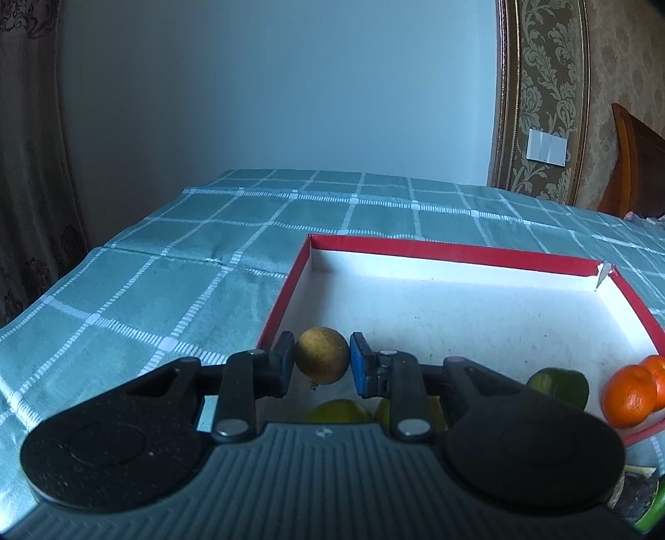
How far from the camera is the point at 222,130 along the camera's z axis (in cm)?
71.2

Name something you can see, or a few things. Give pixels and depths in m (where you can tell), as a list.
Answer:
- wooden chair (636, 166)
- round yellow-brown fruit (322, 354): 0.138 m
- teal checked tablecloth (166, 290): 0.249 m
- red-rimmed white box (457, 255): 0.255 m
- green fruit (559, 384): 0.122 m

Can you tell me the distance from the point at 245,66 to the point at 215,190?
393 mm

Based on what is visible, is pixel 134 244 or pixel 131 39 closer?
pixel 134 244

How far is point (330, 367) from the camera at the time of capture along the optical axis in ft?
0.452

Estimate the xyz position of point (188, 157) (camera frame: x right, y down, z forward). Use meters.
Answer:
(-0.358, -0.285, 0.735)

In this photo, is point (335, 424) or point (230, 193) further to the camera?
point (230, 193)

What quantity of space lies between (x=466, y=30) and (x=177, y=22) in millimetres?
764

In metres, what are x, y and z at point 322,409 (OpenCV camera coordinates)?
(-0.001, 0.062, 0.123)

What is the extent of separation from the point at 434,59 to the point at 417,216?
54.6 centimetres

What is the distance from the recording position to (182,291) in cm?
24.9

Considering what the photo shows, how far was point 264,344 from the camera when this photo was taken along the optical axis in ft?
0.523

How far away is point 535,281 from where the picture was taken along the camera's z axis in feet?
0.807

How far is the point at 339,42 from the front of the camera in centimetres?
61.9

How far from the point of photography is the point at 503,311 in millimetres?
221

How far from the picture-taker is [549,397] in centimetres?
6.1

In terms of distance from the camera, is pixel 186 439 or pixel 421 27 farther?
pixel 421 27

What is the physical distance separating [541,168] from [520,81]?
0.269 m
